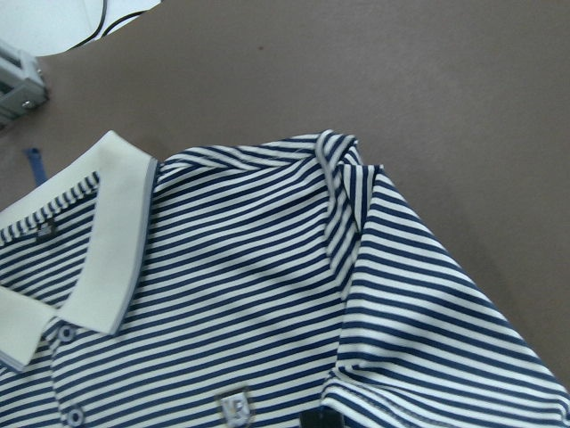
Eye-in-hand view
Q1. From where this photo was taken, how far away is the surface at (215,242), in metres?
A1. 0.244 metres

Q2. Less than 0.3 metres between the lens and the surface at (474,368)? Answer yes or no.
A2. yes

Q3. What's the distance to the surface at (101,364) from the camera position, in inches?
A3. 9.8 inches

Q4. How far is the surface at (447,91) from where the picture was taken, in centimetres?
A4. 23.1 centimetres

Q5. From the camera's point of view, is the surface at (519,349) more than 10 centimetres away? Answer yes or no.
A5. yes

